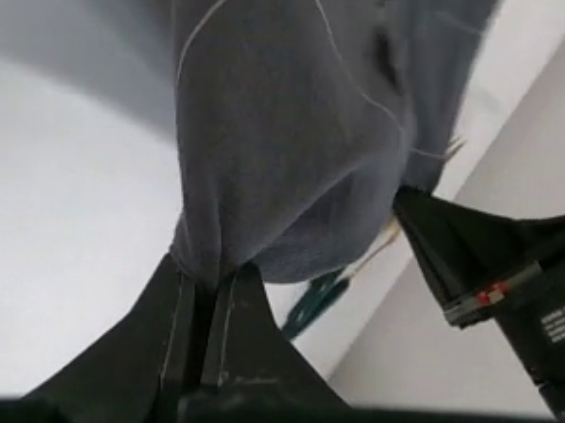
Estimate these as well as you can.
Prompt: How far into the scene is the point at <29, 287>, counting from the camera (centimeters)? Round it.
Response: 32 centimeters

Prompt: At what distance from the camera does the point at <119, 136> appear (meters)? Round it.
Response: 0.31 meters

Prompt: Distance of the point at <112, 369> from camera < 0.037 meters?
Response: Nope

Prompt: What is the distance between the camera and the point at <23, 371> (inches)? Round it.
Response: 14 inches

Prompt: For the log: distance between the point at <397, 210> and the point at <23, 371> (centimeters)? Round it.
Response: 27 centimeters

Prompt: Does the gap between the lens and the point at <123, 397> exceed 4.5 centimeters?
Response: Yep

